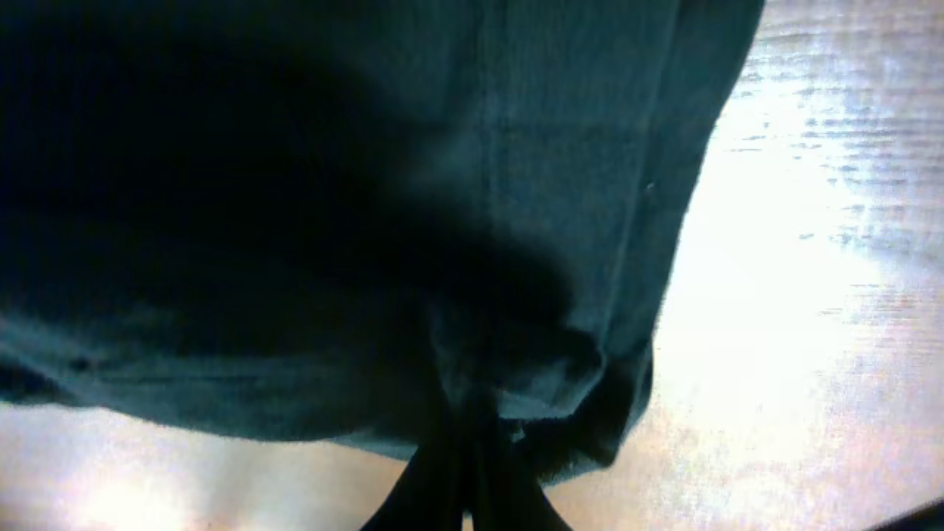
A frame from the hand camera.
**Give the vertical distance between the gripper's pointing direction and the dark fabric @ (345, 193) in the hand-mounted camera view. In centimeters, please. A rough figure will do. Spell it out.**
Up by four centimetres

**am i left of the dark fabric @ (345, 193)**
No

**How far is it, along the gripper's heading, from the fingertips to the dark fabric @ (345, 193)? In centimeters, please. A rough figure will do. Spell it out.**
Three centimetres

